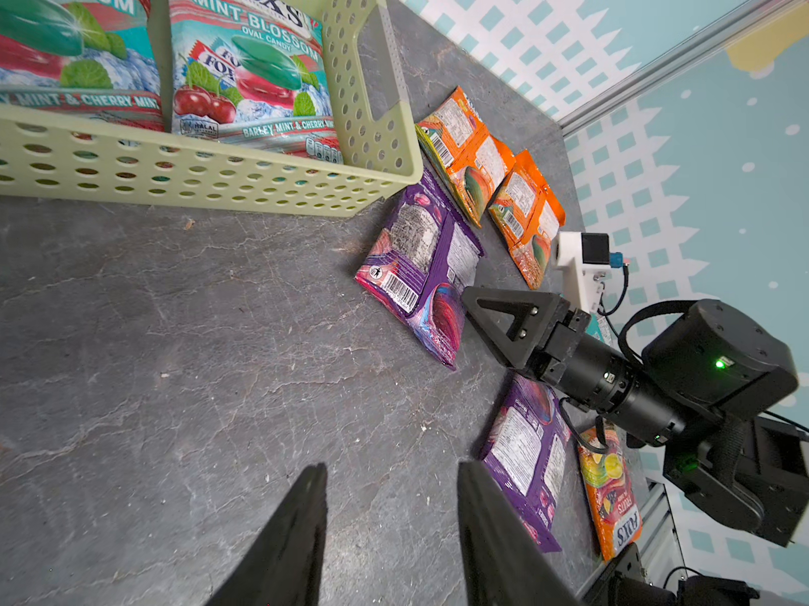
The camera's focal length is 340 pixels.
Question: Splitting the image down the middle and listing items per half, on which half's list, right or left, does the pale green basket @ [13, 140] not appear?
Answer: Right

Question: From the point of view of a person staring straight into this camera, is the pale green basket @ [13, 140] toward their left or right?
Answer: Right

